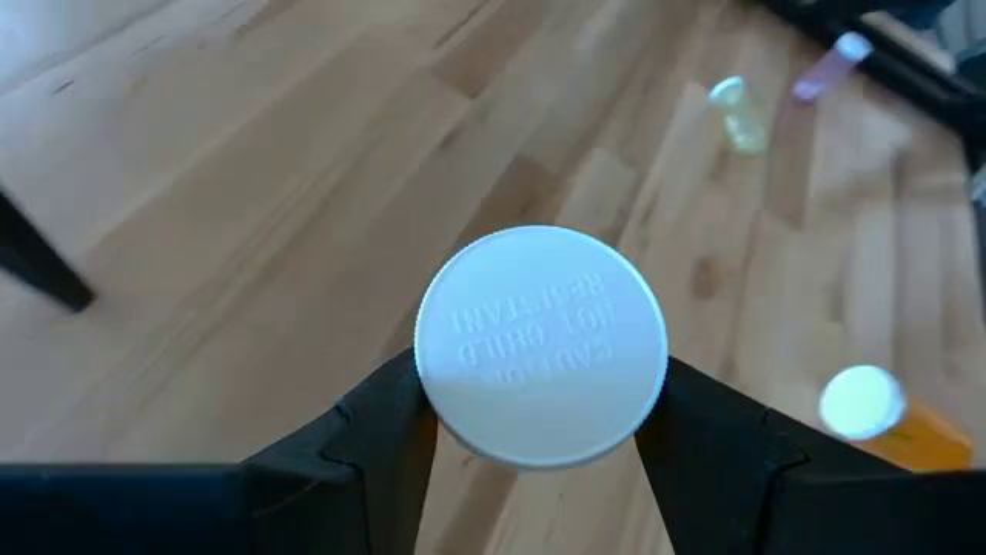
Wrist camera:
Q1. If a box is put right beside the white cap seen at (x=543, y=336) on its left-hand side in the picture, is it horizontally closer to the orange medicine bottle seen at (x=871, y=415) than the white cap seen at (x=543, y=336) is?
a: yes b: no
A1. b

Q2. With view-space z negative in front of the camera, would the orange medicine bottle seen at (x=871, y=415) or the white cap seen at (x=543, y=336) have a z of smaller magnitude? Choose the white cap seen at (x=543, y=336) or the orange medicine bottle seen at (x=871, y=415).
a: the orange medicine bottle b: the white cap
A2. b

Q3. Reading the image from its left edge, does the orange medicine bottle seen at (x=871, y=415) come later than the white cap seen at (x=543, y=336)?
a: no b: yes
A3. b

